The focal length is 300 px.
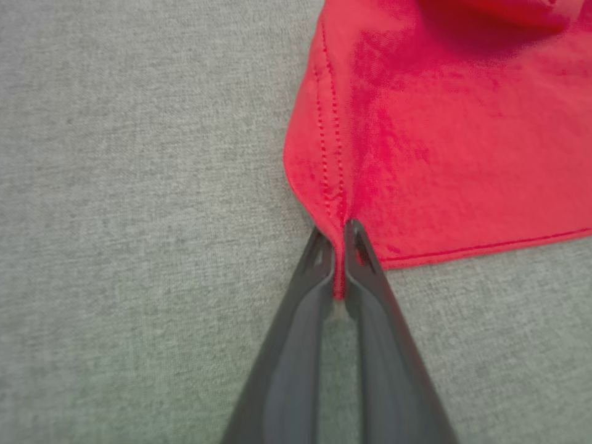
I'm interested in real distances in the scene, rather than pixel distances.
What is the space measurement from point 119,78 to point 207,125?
0.044 meters

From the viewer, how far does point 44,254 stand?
0.323ft

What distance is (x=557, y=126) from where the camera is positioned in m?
0.107

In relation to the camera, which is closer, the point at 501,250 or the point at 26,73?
the point at 501,250

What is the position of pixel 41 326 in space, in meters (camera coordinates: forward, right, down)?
(0.092, -0.072, 0.030)

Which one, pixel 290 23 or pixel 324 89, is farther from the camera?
pixel 290 23

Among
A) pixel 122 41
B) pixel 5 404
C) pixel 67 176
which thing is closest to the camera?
pixel 5 404

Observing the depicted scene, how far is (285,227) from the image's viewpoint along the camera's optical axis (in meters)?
0.098

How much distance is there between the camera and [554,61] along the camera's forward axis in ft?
0.376

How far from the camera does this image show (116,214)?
10.1cm

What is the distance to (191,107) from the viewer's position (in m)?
0.115

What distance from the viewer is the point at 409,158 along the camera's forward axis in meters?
0.104

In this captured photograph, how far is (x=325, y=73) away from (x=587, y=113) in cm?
11.1

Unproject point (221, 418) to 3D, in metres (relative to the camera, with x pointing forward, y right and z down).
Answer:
(0.083, -0.020, 0.052)

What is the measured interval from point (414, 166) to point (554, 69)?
85mm

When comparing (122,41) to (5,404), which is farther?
(122,41)

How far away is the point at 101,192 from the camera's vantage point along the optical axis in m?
0.104

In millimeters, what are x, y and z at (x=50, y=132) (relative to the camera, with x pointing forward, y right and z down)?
(113, -88, -32)

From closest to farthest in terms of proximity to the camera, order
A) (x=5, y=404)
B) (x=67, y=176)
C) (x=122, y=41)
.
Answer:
(x=5, y=404)
(x=67, y=176)
(x=122, y=41)

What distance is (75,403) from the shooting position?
0.280ft

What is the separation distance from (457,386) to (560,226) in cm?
6.6

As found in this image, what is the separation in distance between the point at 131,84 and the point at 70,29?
0.048 m

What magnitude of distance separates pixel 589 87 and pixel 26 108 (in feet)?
0.752
